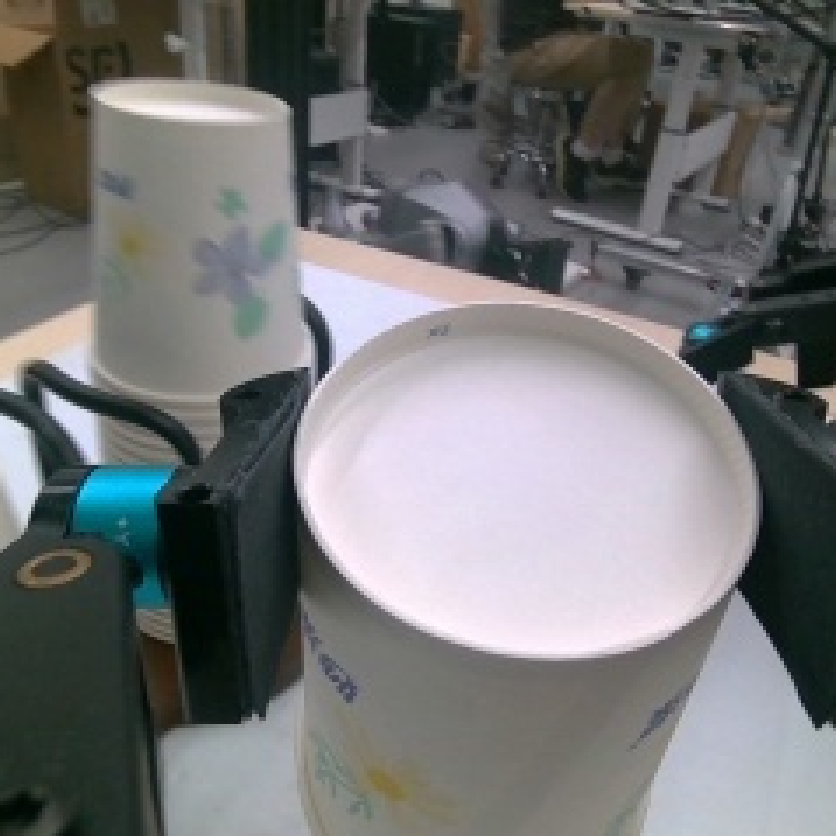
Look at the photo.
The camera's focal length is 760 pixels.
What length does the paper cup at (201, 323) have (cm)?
9.1

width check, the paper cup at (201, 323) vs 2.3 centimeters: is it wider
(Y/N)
Y

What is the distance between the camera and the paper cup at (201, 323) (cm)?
21.7

